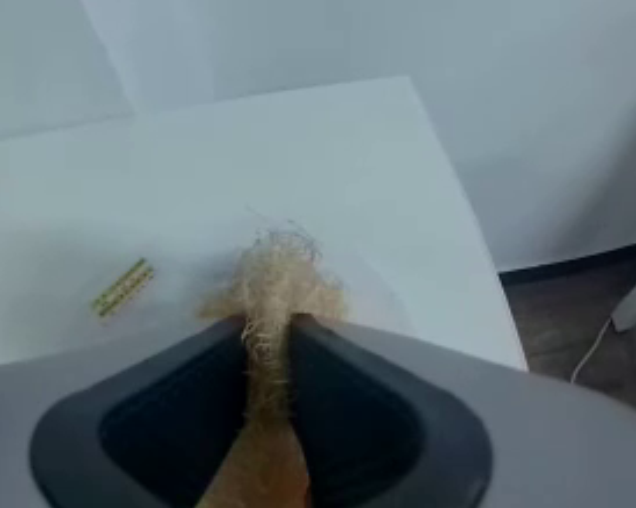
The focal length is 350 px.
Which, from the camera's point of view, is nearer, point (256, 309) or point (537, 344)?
point (256, 309)

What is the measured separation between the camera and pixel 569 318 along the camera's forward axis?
839 millimetres

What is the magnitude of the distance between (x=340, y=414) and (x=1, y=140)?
16.88 inches

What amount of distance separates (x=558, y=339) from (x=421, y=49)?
0.79 m

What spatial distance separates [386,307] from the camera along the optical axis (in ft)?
0.49

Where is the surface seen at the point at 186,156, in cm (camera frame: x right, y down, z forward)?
(-9.0, -6.4, 22.2)

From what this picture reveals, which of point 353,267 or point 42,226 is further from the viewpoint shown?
point 42,226

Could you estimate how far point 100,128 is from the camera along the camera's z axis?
0.858ft

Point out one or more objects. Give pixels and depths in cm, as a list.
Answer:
- tan fibre scrubber [263, 298]: 11.4 cm

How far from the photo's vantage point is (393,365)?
85mm

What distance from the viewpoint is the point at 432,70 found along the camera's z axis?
414 mm

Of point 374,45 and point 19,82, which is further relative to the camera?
point 374,45

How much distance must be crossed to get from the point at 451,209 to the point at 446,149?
0.41m

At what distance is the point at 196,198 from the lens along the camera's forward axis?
200 mm

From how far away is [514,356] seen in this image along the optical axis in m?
0.13

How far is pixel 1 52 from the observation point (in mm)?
200

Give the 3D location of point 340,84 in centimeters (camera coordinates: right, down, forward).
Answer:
(2.0, -12.7, 24.7)

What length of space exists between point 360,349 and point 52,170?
0.926 ft
